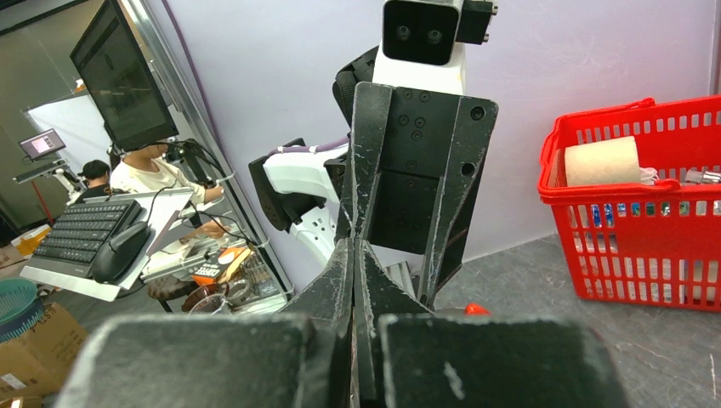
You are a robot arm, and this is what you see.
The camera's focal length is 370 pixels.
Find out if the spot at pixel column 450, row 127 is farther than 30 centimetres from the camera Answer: No
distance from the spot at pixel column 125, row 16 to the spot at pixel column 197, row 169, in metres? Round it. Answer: Approximately 0.28 metres.
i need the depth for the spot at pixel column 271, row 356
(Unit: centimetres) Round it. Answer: That's 3 centimetres.
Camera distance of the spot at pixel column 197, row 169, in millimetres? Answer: Depth: 711 millimetres.
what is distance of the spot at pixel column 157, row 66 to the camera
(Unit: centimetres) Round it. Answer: I'd estimate 67 centimetres.
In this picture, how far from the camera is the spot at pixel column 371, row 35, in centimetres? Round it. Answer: Close to 68 centimetres.
